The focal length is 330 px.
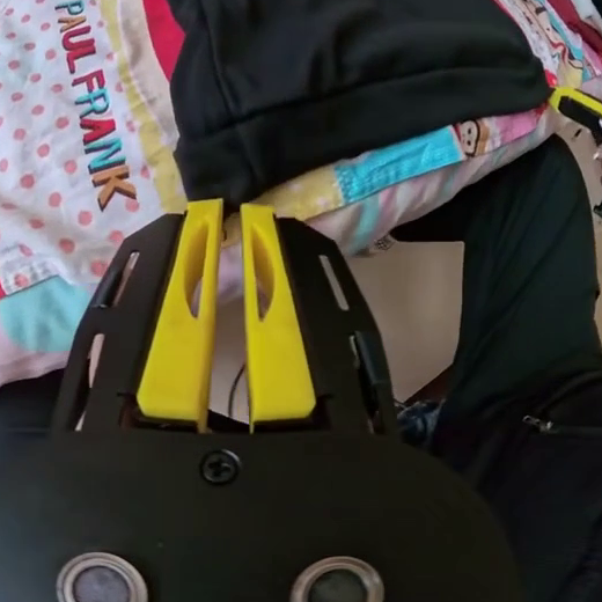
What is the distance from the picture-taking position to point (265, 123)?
0.181 m

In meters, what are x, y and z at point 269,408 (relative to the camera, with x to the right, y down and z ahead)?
(-0.006, 0.023, 0.070)

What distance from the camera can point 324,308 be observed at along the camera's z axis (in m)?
0.090

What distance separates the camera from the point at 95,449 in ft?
0.165

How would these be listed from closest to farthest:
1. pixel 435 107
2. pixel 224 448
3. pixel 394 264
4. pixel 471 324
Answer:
pixel 224 448 < pixel 435 107 < pixel 471 324 < pixel 394 264

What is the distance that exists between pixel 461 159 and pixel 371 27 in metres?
0.137

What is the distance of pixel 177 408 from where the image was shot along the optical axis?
65mm

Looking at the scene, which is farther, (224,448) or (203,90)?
(203,90)

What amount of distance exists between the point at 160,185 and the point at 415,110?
0.683 ft

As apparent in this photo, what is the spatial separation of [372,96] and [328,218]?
0.101 m

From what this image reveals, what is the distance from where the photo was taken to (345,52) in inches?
7.90

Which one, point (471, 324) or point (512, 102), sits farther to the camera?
point (471, 324)

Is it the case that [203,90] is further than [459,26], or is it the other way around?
[459,26]

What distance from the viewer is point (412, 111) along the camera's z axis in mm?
230

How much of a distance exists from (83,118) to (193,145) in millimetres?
73

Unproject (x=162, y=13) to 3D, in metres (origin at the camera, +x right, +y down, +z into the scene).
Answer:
(-0.093, -0.203, 0.157)

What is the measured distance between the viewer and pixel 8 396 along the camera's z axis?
187mm

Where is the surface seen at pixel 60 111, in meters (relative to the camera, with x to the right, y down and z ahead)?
(-0.143, -0.108, 0.137)

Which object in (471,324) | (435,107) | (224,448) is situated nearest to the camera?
(224,448)

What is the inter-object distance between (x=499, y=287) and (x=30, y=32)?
0.585 meters

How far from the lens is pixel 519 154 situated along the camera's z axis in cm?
36.8

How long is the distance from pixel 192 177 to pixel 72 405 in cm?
14.1

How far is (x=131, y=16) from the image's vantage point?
0.486 feet
